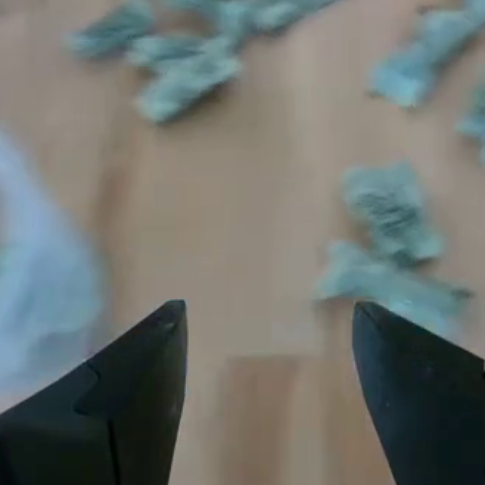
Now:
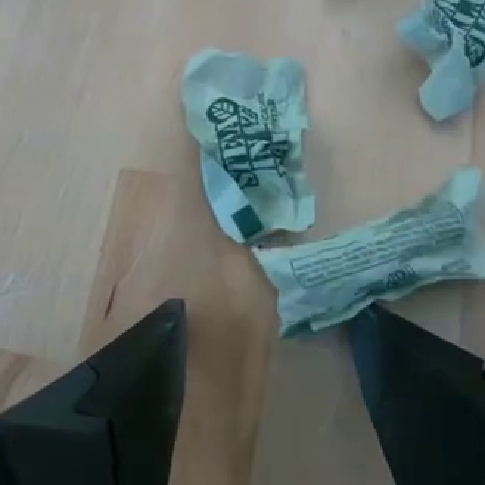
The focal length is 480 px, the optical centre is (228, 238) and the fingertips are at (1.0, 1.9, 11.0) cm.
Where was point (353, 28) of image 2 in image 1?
[428, 132]
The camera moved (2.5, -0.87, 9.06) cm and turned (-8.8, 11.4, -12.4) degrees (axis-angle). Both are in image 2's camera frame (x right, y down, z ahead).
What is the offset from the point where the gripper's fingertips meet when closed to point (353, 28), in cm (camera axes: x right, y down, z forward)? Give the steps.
Same point in image 1: (428, 132)
Lens distortion: small
Without the rotation = (428, 132) rotated by (8.8, -11.4, 12.4) degrees = (354, 97)
Disparity in y = 97 − 28 = 69 px
Pixels from centre = 97 − 238 = -141 px
Depth = (focal length × move down − pixels from centre × move ahead) / disparity = (480 × (-0.87) − (-141) × 9.06) / 69 = (-417.6 − (-1277.46)) / 69 = 859.86 / 69 = 12.5 cm
Right of the camera = (x − centre x) × depth / focal length = (353 − 228) × 12.5 / 480 = 3.3 cm
Down from the camera = (y − centre y) × depth / focal length = (28 − 238) × 12.5 / 480 = -5.5 cm
From the fingertips = (right, down, depth) − fingertips = (3.3, -5.5, 12.5) − (1.0, 1.9, 11.0) = (2.3, -7.4, 1.5) cm
Between the fingers? no
